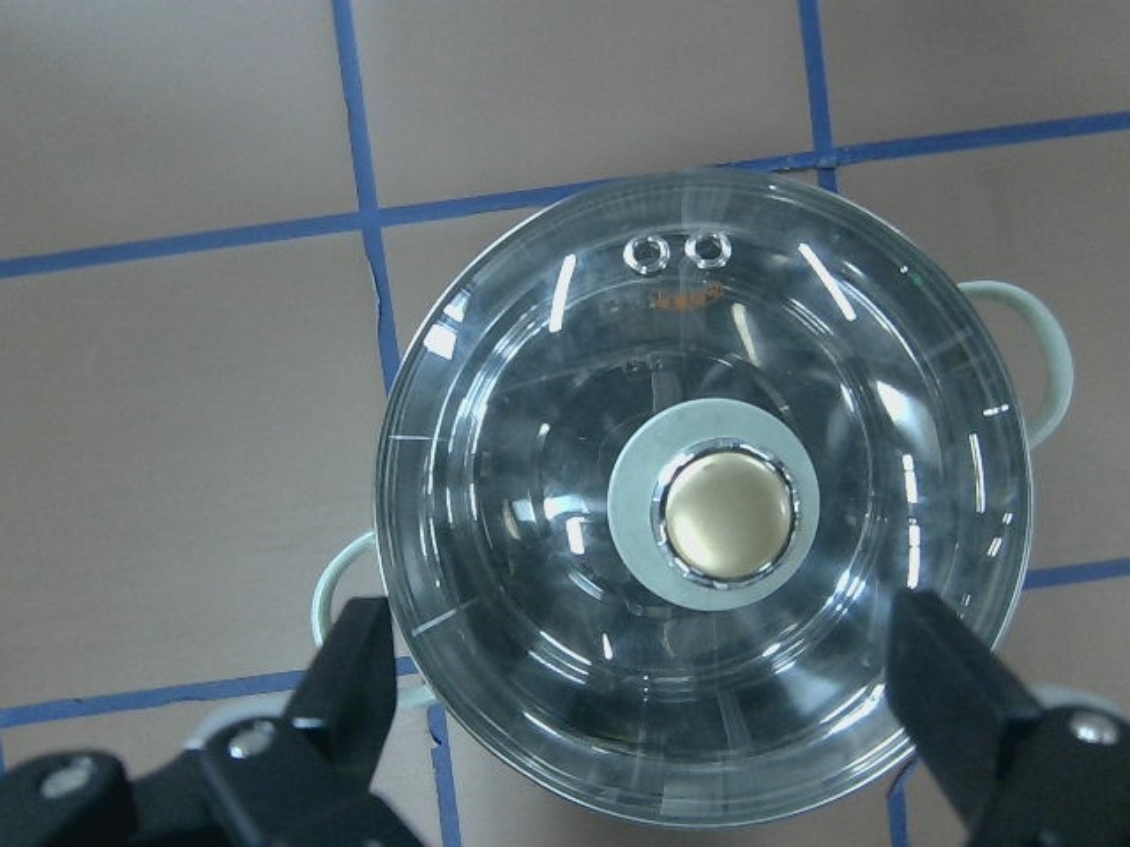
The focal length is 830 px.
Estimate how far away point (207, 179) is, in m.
0.436
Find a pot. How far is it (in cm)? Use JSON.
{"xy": [700, 419], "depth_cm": 26.5}
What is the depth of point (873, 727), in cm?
30.7
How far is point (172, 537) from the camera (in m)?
0.440
